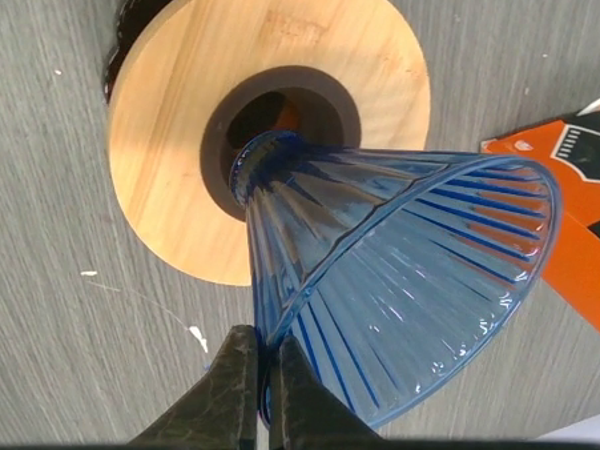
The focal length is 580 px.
Quick one: the spot at pixel column 37, row 204 nearer the lens than the spot at pixel column 124, row 333? Yes or no? Yes.
Quick one: the spot at pixel column 39, row 304 nearer the lens than the spot at pixel column 435, row 256? Yes or no? No.
Quick one: the spot at pixel column 409, row 254 nearer the lens than the spot at pixel column 507, row 352? Yes or no? Yes.
